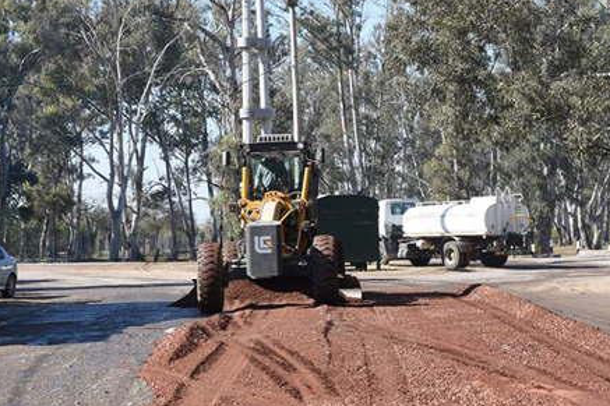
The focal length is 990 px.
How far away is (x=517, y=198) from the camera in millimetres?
39277

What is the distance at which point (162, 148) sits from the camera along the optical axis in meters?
74.6

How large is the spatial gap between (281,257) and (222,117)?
47315mm

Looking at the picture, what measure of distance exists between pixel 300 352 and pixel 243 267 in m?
7.40

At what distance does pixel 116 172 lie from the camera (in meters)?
64.0

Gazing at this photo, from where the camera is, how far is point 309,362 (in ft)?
37.3

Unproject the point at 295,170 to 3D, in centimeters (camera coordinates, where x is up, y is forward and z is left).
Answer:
(64, 1972, 20)

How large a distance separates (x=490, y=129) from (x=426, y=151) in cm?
4580

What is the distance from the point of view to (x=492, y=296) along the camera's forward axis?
810 inches

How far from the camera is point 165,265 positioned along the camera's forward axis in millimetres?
47658

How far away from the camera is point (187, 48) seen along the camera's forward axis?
206 feet

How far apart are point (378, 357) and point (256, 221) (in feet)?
23.7

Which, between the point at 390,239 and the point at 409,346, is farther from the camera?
the point at 390,239

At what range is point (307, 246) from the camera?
19.5m

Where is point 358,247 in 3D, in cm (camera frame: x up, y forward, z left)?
(-159, 3508, -189)

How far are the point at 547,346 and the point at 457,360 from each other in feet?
6.40

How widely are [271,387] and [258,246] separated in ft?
26.2

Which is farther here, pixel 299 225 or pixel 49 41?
pixel 49 41

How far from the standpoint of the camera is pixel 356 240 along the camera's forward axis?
35.0 m

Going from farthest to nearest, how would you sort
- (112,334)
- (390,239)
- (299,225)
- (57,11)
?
(57,11), (390,239), (299,225), (112,334)

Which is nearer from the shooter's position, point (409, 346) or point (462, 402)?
point (462, 402)

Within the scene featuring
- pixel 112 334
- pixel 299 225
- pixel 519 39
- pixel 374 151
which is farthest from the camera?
pixel 374 151

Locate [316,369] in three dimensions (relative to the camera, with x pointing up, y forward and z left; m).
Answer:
(-1.84, 10.89, -0.12)
